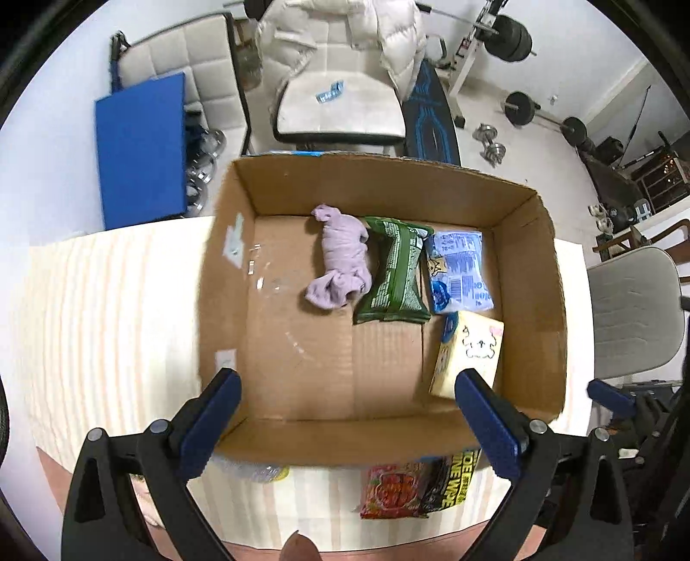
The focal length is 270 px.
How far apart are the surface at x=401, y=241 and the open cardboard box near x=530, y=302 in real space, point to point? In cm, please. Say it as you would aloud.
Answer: Seventeen centimetres
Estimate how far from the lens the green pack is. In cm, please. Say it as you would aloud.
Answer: Twenty-eight centimetres
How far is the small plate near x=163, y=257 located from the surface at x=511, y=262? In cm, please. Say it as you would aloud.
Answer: Not in frame
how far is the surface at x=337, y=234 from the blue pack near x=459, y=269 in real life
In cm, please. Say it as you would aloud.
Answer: Fourteen centimetres
